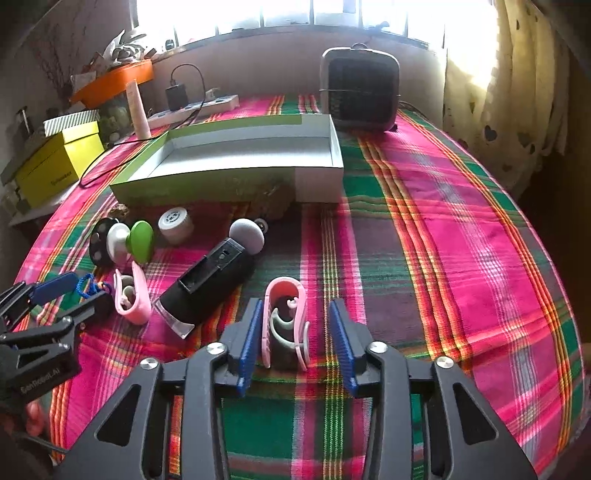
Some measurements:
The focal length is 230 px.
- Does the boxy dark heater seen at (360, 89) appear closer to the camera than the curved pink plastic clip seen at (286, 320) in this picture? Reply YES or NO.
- NO
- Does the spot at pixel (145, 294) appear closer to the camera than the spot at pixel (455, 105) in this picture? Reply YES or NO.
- YES
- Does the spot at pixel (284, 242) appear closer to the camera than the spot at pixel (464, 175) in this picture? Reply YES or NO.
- YES
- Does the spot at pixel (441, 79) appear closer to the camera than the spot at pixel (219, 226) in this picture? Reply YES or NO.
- NO
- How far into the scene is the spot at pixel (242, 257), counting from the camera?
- about 5 inches
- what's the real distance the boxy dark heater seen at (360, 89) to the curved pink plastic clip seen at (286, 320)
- about 12 inches
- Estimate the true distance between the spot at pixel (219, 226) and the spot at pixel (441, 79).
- about 30 inches
